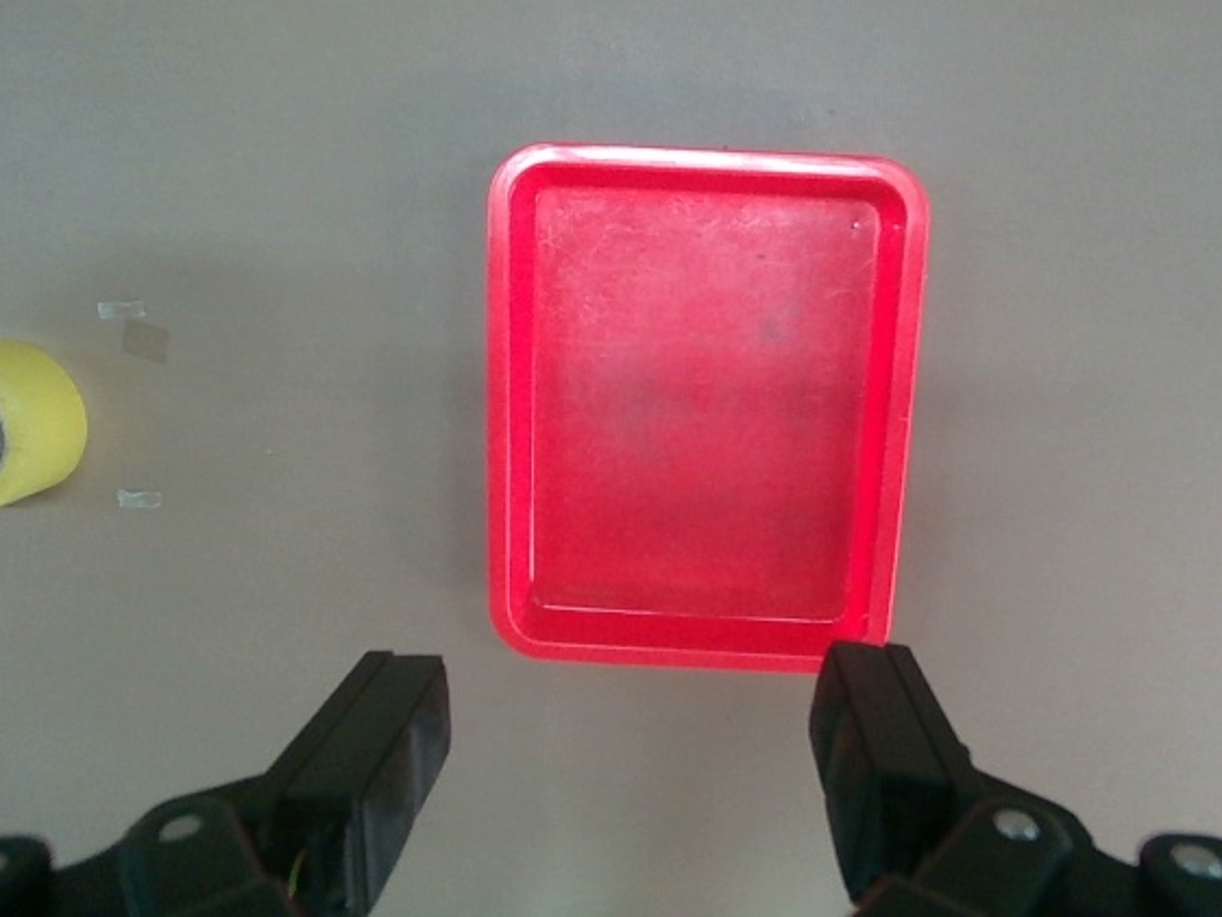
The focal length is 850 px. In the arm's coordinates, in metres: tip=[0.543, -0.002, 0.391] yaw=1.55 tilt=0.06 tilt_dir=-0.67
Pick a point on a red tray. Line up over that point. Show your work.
Red tray: pixel (702, 312)
Spot straight below the gripper: (692, 388)
Error right in the image ~ 0.008 m
Error up in the image ~ 0.050 m
Image right, in the arm's axes = (cos(yaw), sin(yaw)) = (cos(1.55), sin(1.55)) = (0.021, 1.000)
Image up, in the arm's axes = (-sin(yaw), cos(yaw)) = (-1.000, 0.021)
Move = error right * image right + error up * image up = 0.008 * (0.021, 1.000) + 0.050 * (-1.000, 0.021) = (-0.050, 0.009) m
Goal = tip + move = (0.543, -0.002) + (-0.050, 0.009) = (0.493, 0.007) m
Length of the move = sqrt((-0.050)**2 + 0.009**2) = 0.051 m
Lined up before the move (within 0.02 m)? 0.051 >= 0.02, so no
